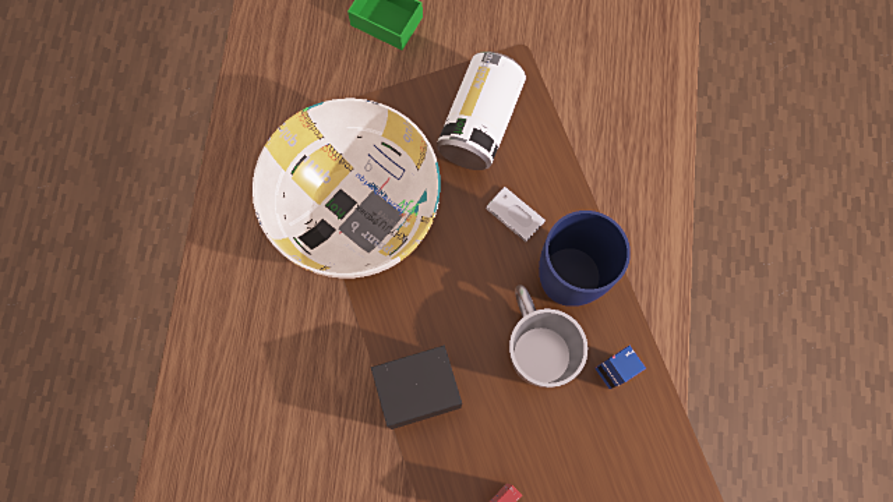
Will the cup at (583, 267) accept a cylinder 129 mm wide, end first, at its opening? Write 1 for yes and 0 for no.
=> 0
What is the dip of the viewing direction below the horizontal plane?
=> 75°
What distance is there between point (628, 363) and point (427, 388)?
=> 202 mm
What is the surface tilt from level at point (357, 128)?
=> 56°
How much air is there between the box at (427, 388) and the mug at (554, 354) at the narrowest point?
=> 61 mm
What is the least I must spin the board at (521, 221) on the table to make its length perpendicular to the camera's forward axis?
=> 42°
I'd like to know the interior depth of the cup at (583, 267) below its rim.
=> 109 mm
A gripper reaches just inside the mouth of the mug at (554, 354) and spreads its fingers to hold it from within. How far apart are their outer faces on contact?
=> 72 mm
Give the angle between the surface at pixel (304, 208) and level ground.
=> 37°
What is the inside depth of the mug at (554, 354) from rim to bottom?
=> 61 mm
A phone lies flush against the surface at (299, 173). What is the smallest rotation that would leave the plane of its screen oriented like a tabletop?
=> 45°
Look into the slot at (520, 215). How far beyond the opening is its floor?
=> 3 mm
